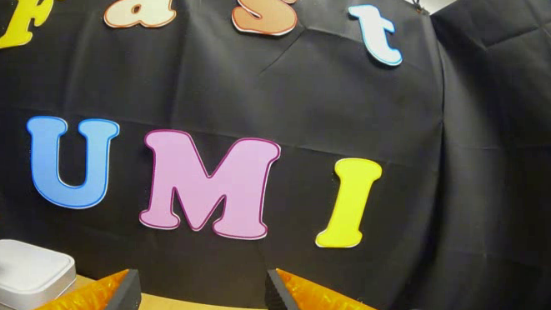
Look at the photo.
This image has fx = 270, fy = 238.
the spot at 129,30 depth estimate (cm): 68.8
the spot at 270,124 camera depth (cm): 77.3
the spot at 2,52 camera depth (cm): 55.6
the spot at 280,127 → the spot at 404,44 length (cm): 65.6
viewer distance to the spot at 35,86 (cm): 60.7
